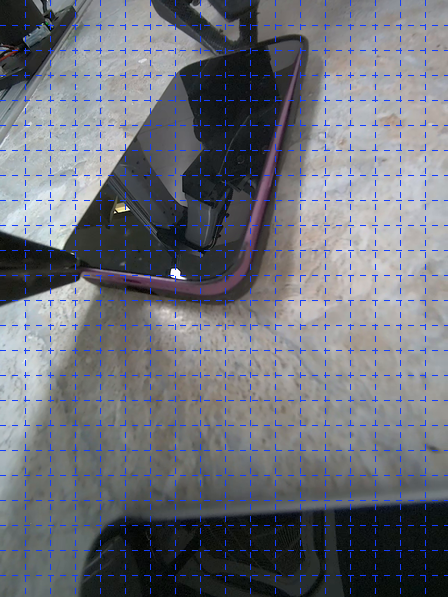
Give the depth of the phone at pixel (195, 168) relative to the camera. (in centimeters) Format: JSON {"estimate_cm": 10.1}
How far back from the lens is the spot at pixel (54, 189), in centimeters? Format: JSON {"estimate_cm": 14.2}
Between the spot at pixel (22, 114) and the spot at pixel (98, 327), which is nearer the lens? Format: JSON {"estimate": "spot at pixel (98, 327)"}
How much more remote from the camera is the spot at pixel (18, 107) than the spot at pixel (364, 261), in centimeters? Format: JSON {"estimate_cm": 13.5}
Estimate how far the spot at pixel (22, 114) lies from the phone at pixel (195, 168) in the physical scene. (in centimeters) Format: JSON {"estimate_cm": 23.6}
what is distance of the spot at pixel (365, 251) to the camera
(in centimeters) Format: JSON {"estimate_cm": 8.1}
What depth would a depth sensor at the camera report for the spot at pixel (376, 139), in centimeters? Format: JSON {"estimate_cm": 9.4}
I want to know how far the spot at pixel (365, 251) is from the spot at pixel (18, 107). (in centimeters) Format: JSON {"estimate_cm": 32.4}
